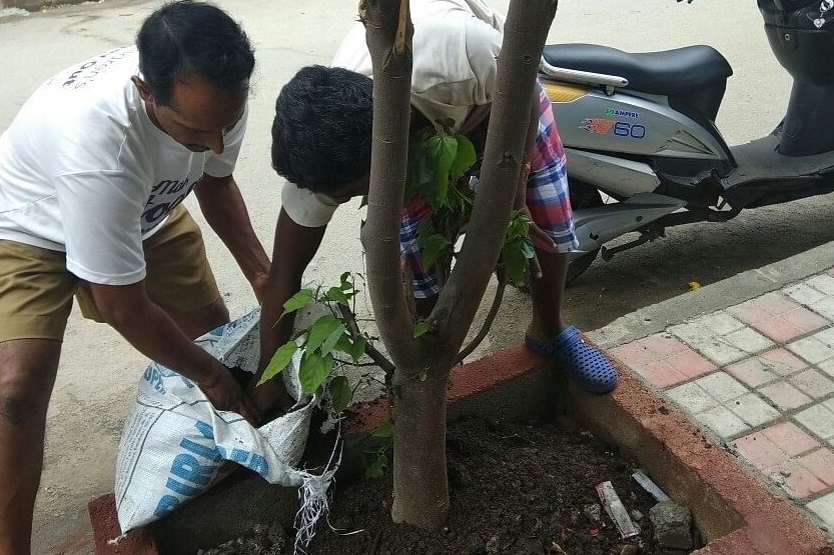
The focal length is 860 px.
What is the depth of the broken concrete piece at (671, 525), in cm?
192.6
